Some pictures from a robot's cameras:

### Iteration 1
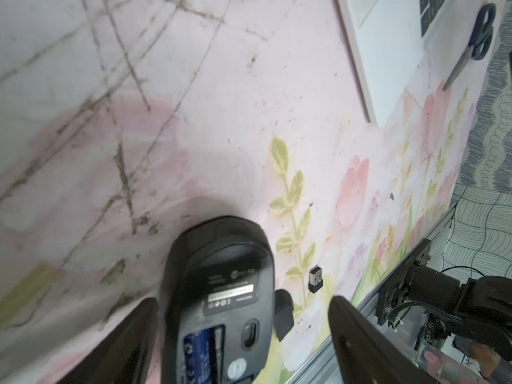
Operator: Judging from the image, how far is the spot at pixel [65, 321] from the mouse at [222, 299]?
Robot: 6.4 cm
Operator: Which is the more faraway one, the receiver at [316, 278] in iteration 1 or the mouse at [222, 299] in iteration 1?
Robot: the receiver
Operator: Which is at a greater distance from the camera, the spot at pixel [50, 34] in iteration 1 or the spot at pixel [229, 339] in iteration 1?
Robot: the spot at pixel [229, 339] in iteration 1

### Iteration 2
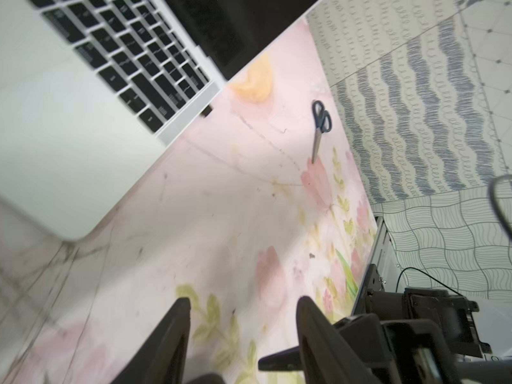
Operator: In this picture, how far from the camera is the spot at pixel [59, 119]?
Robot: 13.7 cm
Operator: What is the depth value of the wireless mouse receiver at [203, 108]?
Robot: 22.3 cm
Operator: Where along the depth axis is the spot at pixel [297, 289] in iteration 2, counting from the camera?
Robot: 29.4 cm
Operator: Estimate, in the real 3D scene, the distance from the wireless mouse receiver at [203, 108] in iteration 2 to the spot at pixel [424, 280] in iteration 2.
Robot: 77.5 cm
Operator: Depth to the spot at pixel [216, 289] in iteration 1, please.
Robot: 9.5 cm
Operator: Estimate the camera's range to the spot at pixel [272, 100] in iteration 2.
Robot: 34.4 cm
